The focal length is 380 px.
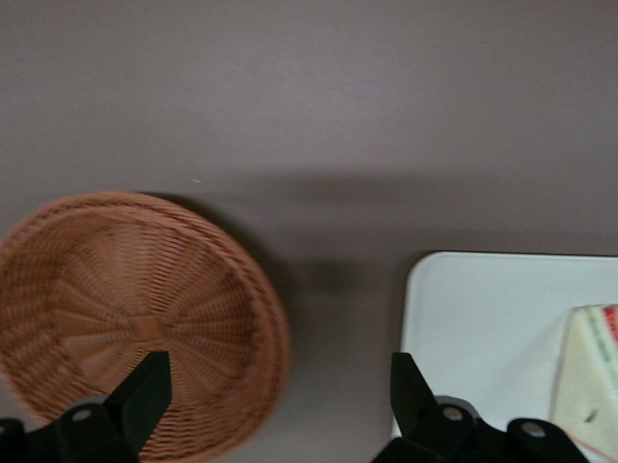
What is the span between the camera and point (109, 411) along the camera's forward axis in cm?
11.2

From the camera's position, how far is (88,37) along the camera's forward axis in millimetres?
333

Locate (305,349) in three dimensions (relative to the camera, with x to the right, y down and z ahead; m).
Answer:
(-0.007, 0.123, 0.406)

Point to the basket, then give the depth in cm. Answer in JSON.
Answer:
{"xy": [135, 309], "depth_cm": 38.5}

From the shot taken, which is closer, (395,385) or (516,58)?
(395,385)

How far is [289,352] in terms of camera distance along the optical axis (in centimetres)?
34.6

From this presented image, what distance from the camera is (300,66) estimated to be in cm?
33.1

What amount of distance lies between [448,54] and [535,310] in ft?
0.866

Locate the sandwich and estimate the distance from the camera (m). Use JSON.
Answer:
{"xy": [589, 376], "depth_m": 0.385}

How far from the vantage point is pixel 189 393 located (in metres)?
0.411

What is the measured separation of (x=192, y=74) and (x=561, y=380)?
1.593 ft

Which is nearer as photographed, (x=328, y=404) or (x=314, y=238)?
(x=314, y=238)

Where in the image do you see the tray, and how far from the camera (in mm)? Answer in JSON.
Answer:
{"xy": [482, 318], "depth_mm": 385}

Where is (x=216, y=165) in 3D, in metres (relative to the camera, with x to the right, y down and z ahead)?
(-0.090, -0.068, 0.357)

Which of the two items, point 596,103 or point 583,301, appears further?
point 583,301

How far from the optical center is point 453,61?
1.064 ft

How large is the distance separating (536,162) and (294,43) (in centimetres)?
24.5

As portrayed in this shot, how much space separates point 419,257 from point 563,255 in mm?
140

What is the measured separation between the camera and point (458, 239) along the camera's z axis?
366mm

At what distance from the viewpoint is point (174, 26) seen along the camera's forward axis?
327 millimetres
